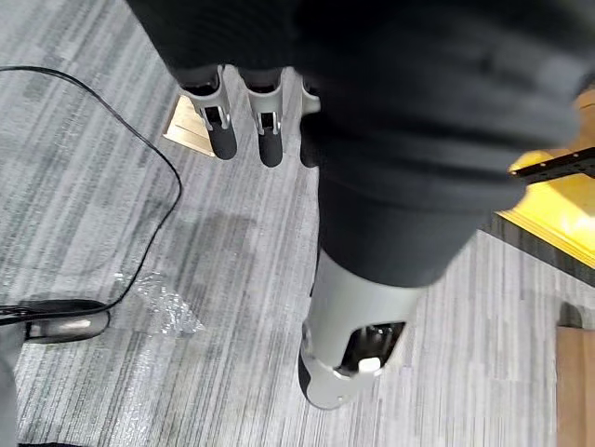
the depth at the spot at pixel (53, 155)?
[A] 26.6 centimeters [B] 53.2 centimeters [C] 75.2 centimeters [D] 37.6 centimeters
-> [B]
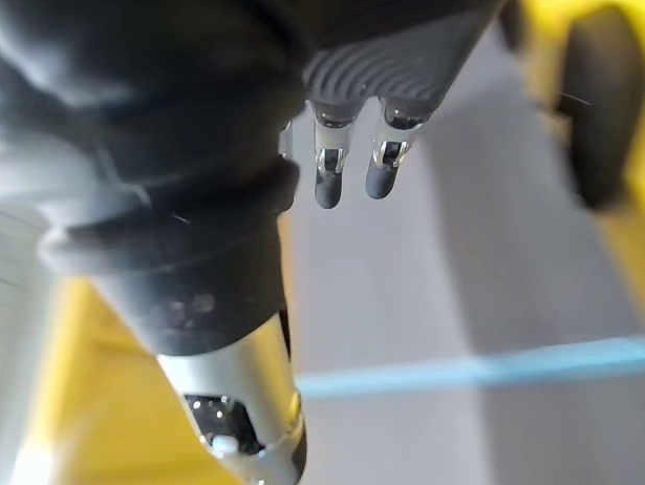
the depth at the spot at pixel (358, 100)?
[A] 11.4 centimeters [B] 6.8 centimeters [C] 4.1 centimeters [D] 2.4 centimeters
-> [B]
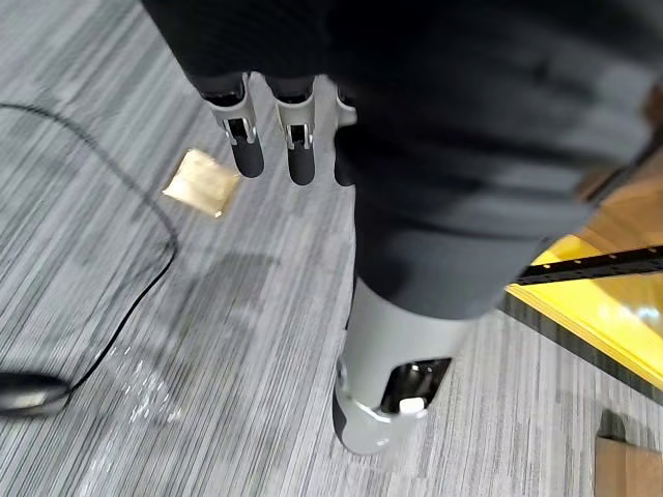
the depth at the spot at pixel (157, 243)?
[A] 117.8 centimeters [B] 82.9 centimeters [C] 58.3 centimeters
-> [C]
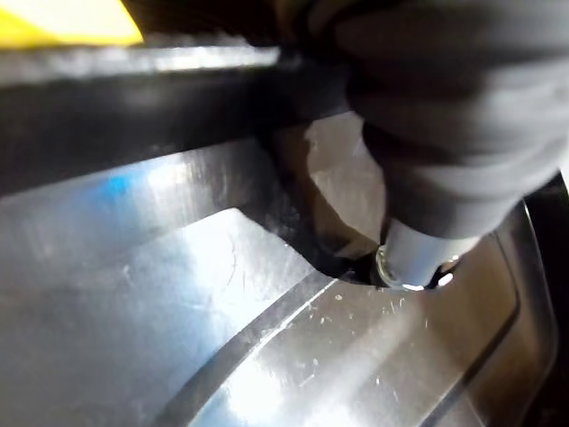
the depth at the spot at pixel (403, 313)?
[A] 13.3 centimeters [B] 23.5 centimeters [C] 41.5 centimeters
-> [A]
